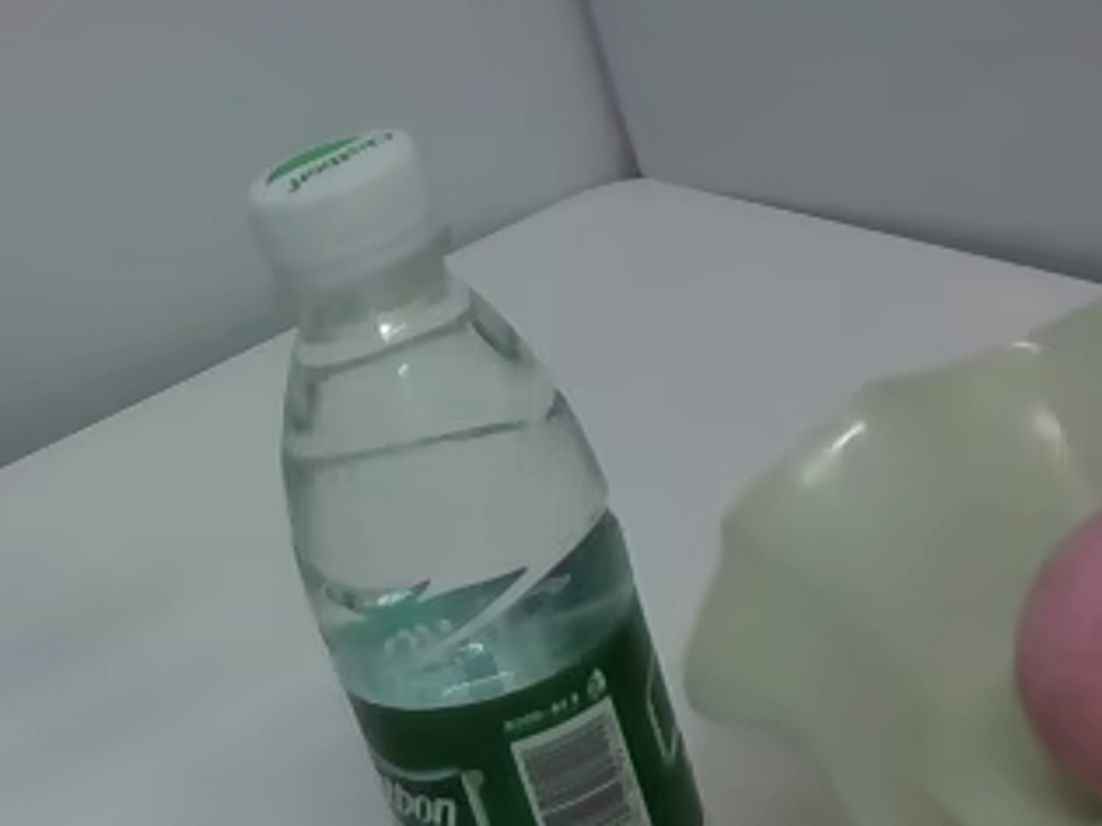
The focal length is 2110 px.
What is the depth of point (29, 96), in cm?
81.0
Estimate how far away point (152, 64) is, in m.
0.818
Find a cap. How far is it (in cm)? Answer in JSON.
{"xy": [344, 208], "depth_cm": 35.4}
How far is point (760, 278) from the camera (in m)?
0.730
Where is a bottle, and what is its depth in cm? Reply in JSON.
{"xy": [463, 554], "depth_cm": 37.2}
